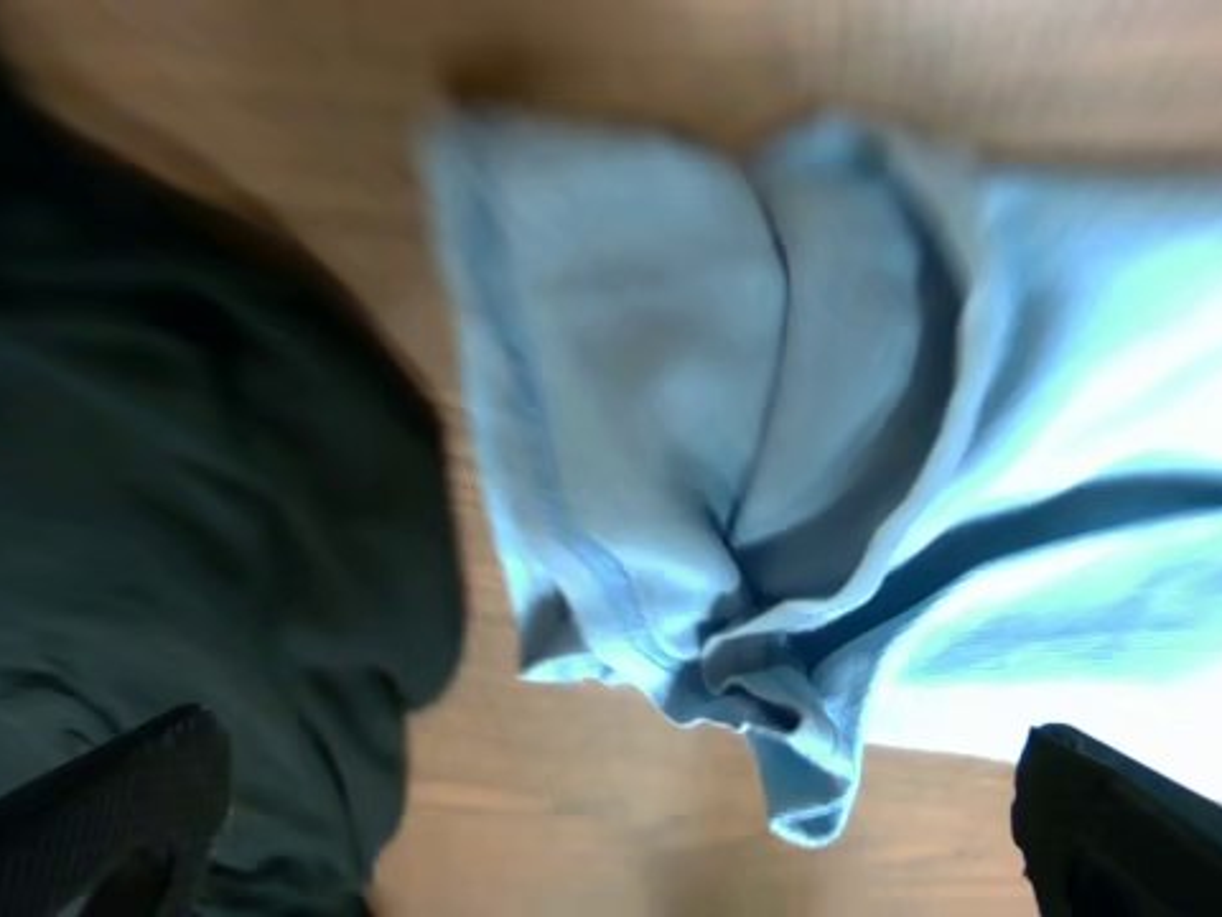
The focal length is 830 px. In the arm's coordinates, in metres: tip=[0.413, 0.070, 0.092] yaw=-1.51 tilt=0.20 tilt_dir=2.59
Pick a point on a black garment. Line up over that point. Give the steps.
Black garment: pixel (128, 497)
Where the gripper would land: (664, 441)
Offset right in the picture ≈ -0.128 m
Offset up in the picture ≈ -0.038 m
Picture right, in the arm's axes = (cos(yaw), sin(yaw)) = (cos(-1.51), sin(-1.51)) = (0.061, -0.998)
Picture up, in the arm's axes = (-sin(yaw), cos(yaw)) = (0.998, 0.061)
Move = offset right × picture right + offset up × picture up = -0.128 × (0.061, -0.998) + (-0.038) × (0.998, 0.061) = (-0.046, 0.125) m
Goal = tip + move = (0.413, 0.070) + (-0.046, 0.125) = (0.367, 0.195) m
Length of the move = √((-0.046)² + 0.125²) = 0.133 m
Lined up to begin with (within 0.02 m)? 0.133 ≥ 0.02, so no
